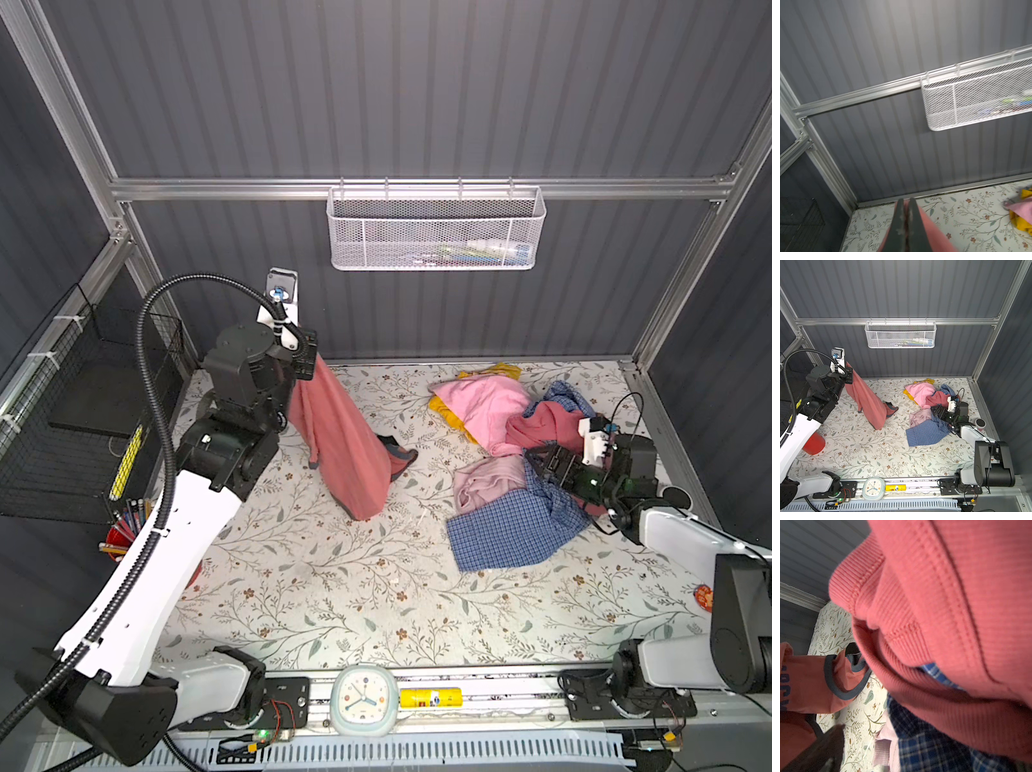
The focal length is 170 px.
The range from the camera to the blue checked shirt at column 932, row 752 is 10 centimeters.
